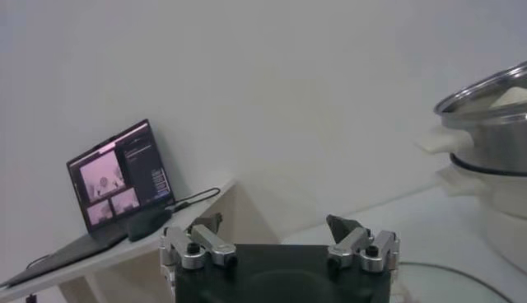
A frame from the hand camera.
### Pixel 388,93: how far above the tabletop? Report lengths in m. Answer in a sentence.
Measured up from the tabletop, pixel 388,93 is at 0.245 m.

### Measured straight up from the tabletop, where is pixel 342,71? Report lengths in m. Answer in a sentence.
Pixel 342,71 is 0.336 m above the tabletop.

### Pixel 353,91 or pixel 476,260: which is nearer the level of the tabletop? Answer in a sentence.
Of pixel 353,91 and pixel 476,260, pixel 476,260 is lower.

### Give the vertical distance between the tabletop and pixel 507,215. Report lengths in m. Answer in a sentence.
Relative to the tabletop, the height of pixel 507,215 is 0.087 m.

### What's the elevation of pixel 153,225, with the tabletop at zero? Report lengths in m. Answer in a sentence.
Relative to the tabletop, the height of pixel 153,225 is 0.212 m.

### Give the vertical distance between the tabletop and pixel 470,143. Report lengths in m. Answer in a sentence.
Pixel 470,143 is 0.184 m above the tabletop.

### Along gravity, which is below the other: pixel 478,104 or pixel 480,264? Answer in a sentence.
Of pixel 478,104 and pixel 480,264, pixel 480,264 is lower.

